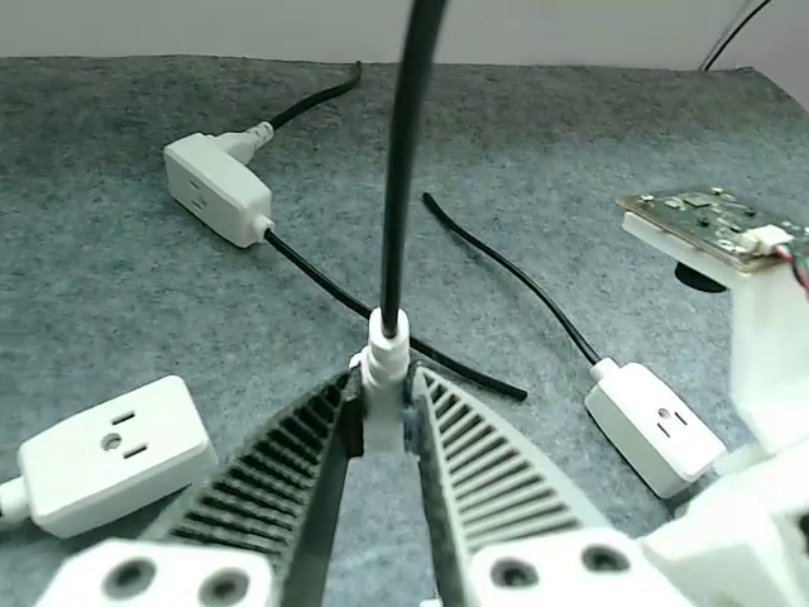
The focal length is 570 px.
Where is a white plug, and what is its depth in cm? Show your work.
Pixel: (135, 448)
Opposite edges: (76, 415), (120, 516)
Size in pixels = sqrt((120 - 76)^2 + (516 - 415)^2) = 110 px
True size ≈ 3.2 cm
Depth = focal length * true size / size in pixels = 570 * 3.2 / 110 = 16.6 cm
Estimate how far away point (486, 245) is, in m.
0.289
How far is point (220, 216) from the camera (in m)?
0.250
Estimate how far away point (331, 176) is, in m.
0.308
